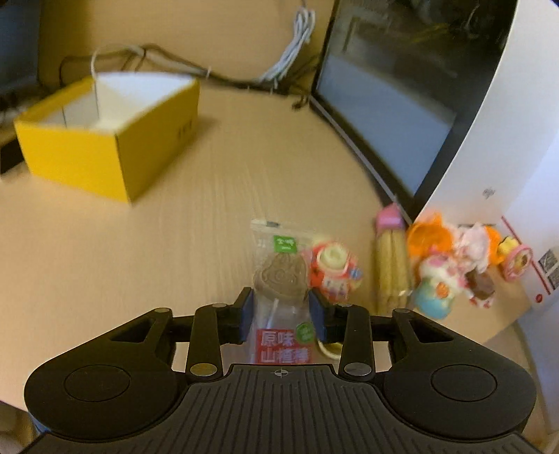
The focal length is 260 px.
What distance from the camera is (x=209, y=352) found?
0.07m

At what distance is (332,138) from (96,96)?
386 millimetres

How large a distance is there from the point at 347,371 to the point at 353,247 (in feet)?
0.62

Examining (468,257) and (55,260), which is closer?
(55,260)

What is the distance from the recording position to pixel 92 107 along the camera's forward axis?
296mm

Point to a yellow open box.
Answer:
(104,140)

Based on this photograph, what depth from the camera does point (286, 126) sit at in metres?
0.39

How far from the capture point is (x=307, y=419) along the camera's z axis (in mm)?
45

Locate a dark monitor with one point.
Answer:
(384,105)

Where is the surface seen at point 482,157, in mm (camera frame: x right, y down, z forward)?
(205, -77, 204)

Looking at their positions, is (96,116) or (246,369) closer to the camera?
(246,369)

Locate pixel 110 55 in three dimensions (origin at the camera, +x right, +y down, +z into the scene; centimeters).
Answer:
(-34.0, -35.6, 35.2)

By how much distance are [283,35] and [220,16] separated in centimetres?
13.6

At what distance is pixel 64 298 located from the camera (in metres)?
0.15

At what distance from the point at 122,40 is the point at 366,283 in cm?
58.3

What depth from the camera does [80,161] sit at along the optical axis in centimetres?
18.9

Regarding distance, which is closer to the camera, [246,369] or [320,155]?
[246,369]

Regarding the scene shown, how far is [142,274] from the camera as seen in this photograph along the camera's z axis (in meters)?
0.18

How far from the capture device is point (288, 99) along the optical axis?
0.49 m

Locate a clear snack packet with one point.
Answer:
(281, 276)
